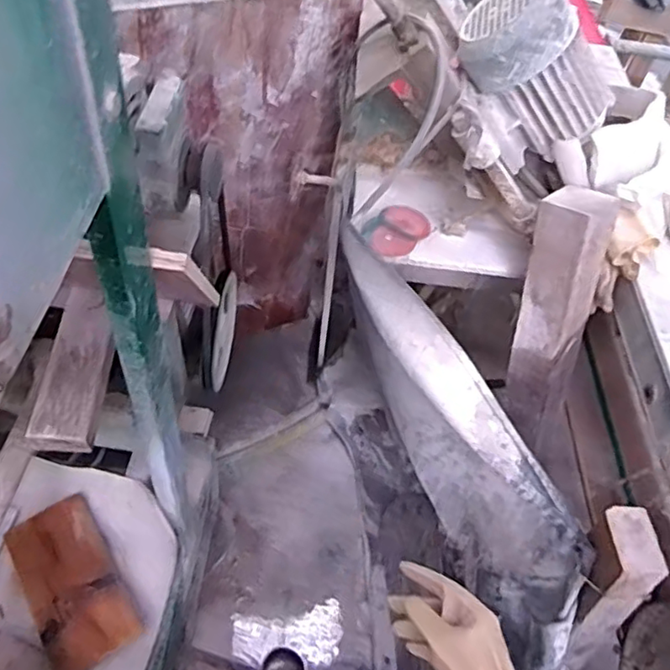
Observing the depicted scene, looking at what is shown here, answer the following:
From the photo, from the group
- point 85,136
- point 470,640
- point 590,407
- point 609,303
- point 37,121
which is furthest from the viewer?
point 590,407

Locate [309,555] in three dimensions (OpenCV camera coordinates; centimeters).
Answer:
(-5.8, 49.0, 136.2)

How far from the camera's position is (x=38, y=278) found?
306 mm

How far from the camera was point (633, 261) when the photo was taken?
35.90 inches

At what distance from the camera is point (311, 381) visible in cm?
160.6

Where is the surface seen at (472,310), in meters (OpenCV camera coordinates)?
(0.409, -0.075, 1.802)

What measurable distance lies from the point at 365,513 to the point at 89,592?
0.703 metres

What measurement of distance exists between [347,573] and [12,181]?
124.4 centimetres

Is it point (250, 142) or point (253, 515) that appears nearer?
point (250, 142)

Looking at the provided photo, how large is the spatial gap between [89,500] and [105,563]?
0.370 ft

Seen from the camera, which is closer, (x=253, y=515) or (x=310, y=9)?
(x=310, y=9)

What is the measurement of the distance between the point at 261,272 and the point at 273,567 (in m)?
0.680

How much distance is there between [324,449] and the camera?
1.481 meters

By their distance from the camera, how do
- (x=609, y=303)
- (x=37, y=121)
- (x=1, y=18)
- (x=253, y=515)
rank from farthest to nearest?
1. (x=253, y=515)
2. (x=609, y=303)
3. (x=37, y=121)
4. (x=1, y=18)

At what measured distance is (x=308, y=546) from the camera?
1.374 metres

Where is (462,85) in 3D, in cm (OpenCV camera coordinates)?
(17.9, -35.1, 82.9)

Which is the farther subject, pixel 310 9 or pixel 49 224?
pixel 310 9

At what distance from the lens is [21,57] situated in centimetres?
26.2

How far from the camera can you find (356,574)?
4.422ft

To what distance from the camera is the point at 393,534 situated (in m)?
1.357

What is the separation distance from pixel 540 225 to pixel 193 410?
2.021 feet

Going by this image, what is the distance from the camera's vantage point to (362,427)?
4.839 feet

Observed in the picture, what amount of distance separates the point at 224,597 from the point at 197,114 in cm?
97.1
